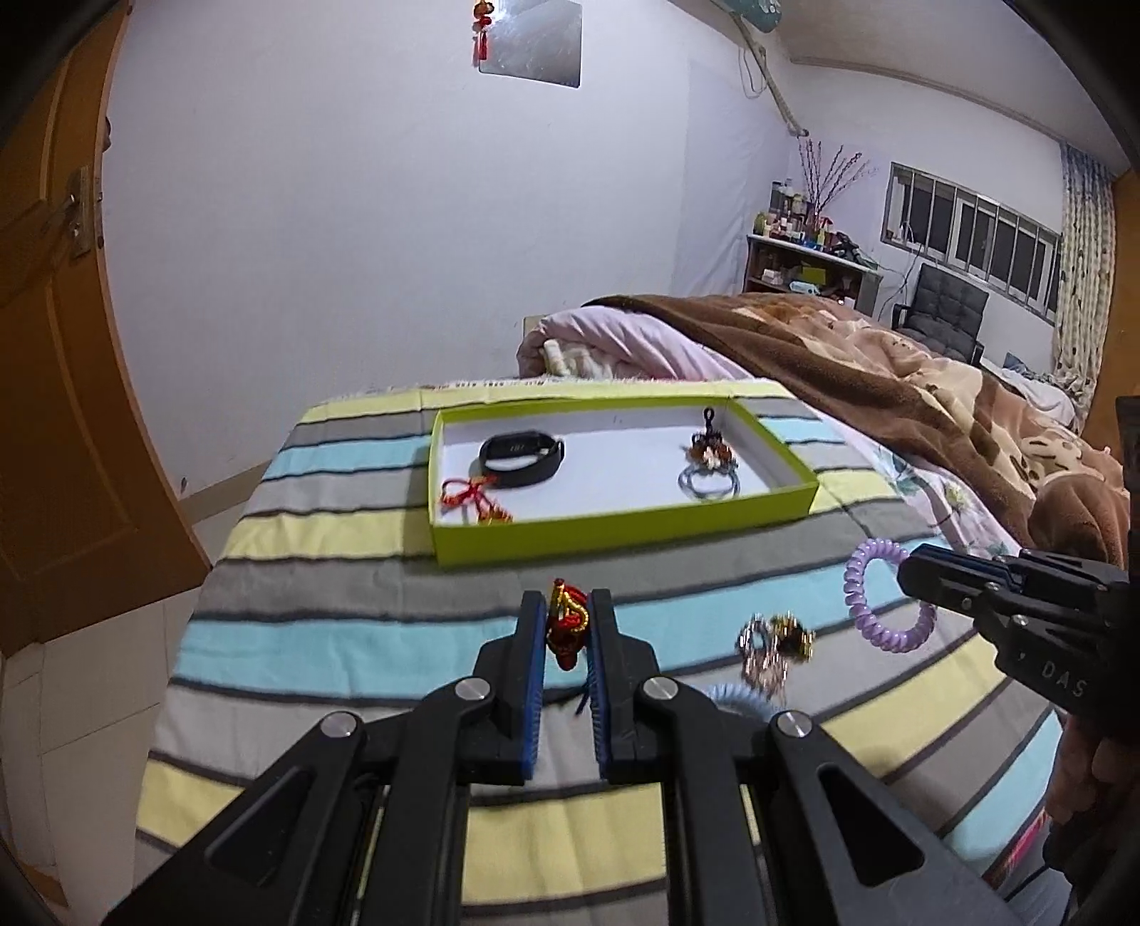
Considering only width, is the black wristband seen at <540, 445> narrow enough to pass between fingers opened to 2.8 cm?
no

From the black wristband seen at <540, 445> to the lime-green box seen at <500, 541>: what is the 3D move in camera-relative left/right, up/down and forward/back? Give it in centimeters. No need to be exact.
left: 2 cm, down: 7 cm and back: 10 cm

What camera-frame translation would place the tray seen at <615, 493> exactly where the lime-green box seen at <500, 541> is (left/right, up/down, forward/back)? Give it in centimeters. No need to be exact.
left: 8 cm, down: 3 cm and back: 7 cm

